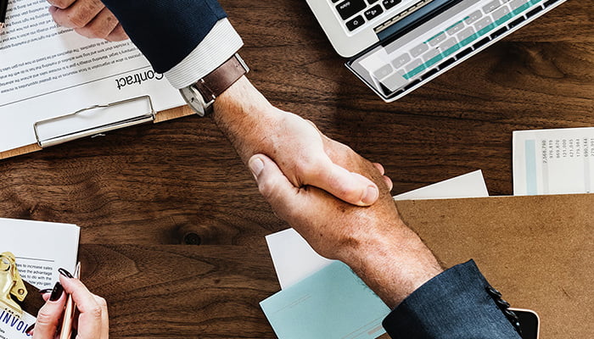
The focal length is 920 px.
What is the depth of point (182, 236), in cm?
93.8
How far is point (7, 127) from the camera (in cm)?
92.5
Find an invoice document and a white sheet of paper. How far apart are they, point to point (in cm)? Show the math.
Invoice document: pixel (553, 161), depth ≈ 91.9 cm
White sheet of paper: pixel (310, 262), depth ≈ 92.9 cm
Offset across the image ≈ 26.3 cm
Depth offset = 92.9 − 91.9 = 1.0 cm
Total distance = √(offset across the image² + depth offset²) = √(26.3² + 1.0²) = 26.3 cm
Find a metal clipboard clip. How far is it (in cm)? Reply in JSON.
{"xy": [96, 129], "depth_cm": 92.1}
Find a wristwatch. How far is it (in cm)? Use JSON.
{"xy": [214, 85], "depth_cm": 82.1}
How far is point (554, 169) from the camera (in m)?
0.919
